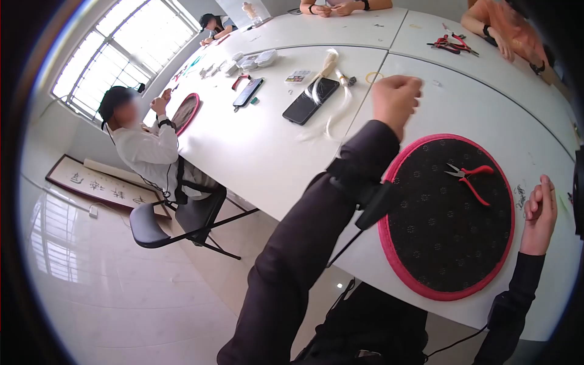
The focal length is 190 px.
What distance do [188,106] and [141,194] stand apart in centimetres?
186.4

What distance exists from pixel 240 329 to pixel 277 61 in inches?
31.13

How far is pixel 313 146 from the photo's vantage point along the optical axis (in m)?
0.394

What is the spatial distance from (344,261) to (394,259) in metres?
0.083

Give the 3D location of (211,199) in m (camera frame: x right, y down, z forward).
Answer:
(-0.520, 0.038, 0.956)

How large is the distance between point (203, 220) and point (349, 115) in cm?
96.3

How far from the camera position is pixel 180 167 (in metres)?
0.792

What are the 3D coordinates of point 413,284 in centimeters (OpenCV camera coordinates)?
(17.2, 14.5, 23.1)

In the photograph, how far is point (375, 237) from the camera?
0.287 m

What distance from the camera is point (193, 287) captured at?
3.658 ft

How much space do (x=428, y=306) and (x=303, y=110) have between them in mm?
491

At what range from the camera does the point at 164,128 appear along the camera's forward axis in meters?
0.554

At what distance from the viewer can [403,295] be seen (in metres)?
0.233

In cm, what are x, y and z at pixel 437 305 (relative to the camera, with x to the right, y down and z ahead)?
(21.3, 18.2, 20.0)

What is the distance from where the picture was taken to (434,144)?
0.282 meters

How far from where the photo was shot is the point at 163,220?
1665mm

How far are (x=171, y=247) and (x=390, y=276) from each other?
1.788m

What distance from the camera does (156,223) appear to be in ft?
2.647
